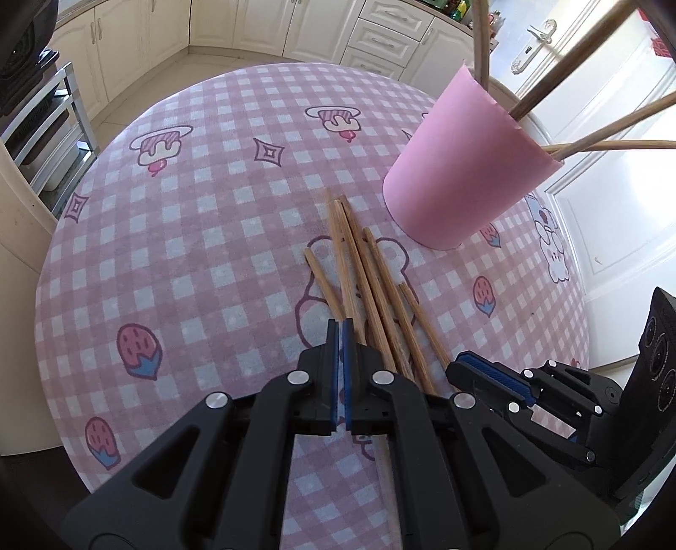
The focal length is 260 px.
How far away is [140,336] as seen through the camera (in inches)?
3.97

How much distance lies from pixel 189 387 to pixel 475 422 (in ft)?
0.40

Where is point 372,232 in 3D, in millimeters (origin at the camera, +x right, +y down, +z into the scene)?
(21, -18, 169)

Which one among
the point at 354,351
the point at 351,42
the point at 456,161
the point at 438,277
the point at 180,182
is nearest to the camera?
the point at 354,351

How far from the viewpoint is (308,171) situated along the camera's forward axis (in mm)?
173

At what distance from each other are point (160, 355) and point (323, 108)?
0.748 ft

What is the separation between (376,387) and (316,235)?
0.10 metres

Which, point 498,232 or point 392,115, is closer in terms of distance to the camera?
point 498,232

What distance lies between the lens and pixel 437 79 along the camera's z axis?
1310 millimetres

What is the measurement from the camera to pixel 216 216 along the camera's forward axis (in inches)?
5.51

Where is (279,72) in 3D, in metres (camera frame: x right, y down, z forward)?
(-0.066, -0.202, 0.221)

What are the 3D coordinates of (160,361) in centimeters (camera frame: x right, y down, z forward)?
(-8.9, 5.0, 10.0)

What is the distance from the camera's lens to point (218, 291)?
12.4cm

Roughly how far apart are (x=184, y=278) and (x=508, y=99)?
0.748 ft

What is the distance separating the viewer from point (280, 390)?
0.07 meters

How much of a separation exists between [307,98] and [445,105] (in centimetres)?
14.8

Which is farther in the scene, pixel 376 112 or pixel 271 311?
pixel 376 112

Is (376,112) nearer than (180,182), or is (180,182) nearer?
(180,182)

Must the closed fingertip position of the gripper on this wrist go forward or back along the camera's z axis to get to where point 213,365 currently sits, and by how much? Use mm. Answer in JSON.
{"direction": "back", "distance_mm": 21}

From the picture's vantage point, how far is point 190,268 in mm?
124

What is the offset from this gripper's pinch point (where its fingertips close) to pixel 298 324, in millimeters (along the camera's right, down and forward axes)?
(-22, -2, 0)

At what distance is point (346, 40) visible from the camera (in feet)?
3.94

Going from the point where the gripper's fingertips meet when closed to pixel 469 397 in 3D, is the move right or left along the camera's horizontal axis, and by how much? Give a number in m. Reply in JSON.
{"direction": "right", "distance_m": 0.039}

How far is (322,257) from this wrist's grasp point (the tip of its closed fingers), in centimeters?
4.3

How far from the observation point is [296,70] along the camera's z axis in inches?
9.05

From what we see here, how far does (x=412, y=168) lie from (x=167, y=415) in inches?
7.66

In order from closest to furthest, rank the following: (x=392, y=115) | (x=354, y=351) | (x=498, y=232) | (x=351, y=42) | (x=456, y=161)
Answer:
1. (x=354, y=351)
2. (x=456, y=161)
3. (x=498, y=232)
4. (x=392, y=115)
5. (x=351, y=42)
